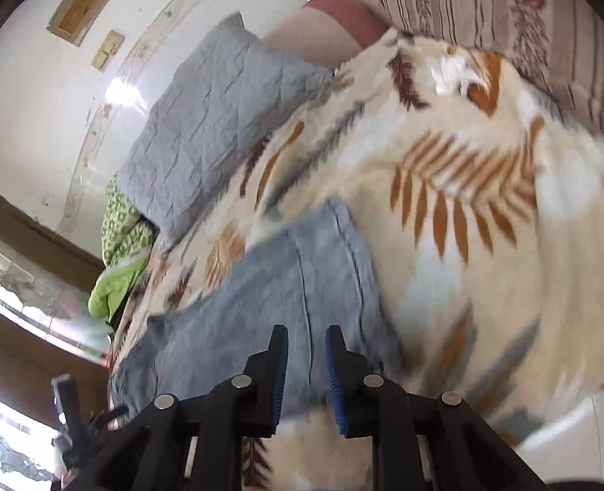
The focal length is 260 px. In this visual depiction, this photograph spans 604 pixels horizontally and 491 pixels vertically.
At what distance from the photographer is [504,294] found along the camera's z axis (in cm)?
11.7

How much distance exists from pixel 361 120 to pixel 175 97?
0.524m

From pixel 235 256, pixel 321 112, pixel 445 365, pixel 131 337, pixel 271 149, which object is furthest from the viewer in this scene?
pixel 131 337

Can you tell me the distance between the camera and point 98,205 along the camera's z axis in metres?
1.042

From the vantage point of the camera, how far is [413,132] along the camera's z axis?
9.44 inches

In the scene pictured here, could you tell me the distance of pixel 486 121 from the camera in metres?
0.174

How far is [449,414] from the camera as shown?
5.3 cm

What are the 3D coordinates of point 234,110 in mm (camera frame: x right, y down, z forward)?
(-150, -302, 501)

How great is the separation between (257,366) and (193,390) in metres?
0.246

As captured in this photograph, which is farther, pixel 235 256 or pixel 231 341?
pixel 235 256

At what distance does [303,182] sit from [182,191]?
0.388 metres

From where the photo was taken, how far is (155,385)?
338 millimetres

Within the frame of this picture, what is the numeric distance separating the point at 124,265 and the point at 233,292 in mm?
720

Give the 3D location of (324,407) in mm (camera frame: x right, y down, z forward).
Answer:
(17, 119, 161)

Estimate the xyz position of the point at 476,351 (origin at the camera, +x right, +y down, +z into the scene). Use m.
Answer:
(0.102, 0.060, 0.115)

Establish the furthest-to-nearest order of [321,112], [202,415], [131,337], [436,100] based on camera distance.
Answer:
[131,337]
[321,112]
[436,100]
[202,415]

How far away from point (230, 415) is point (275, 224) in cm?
24.1

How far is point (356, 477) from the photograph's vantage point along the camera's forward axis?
0.114 meters

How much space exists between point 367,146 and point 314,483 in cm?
34.0

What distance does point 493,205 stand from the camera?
143mm

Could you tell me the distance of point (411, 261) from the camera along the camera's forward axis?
0.176 meters

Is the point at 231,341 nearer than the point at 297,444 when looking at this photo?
No
